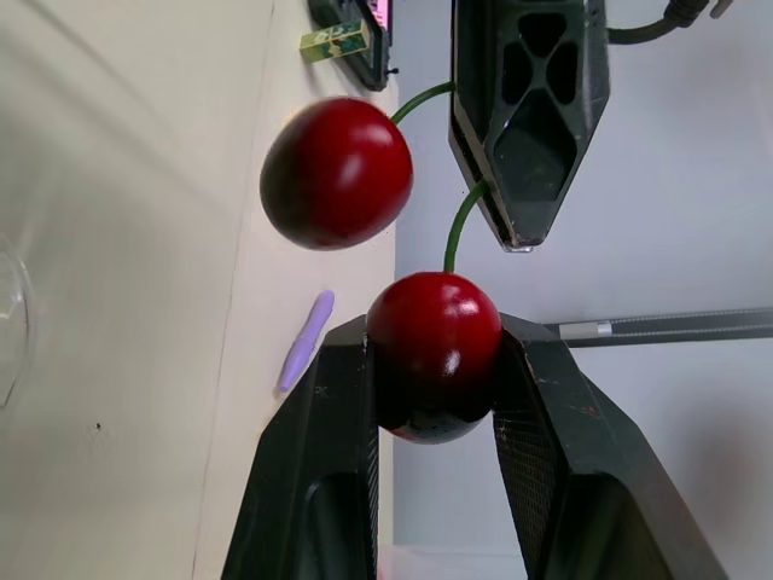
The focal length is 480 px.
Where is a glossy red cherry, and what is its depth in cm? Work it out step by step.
Position in the image: (336, 178)
Edges: (280, 231), (391, 120)
Span in the image = sqrt((391 - 280)^2 + (231 - 120)^2) = 157 px
True span ≈ 3.1 cm
Distance = focal length * true span / span in the image = 480 * 3.1 / 157 = 9.5 cm
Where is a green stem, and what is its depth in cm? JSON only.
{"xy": [471, 202], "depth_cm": 9.9}
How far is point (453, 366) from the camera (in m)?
0.079
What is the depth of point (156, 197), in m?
0.278
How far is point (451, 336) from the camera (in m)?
0.079
